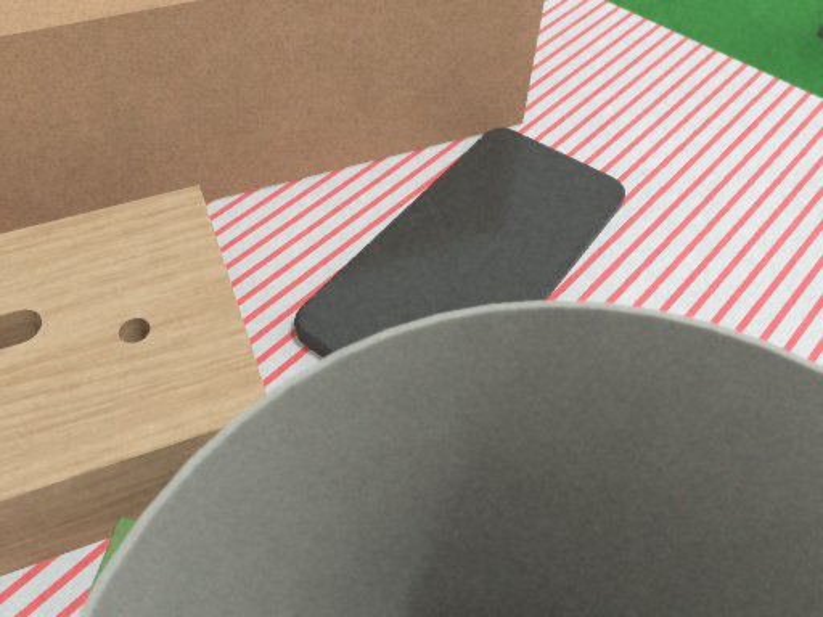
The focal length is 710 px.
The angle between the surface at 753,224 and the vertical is 90 degrees.
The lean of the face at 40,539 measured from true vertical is 0 degrees.
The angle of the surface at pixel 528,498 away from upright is 2 degrees.
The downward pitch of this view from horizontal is 53 degrees.
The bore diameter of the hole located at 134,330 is 0.9 cm.
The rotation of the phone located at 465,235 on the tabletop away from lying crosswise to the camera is 53 degrees.
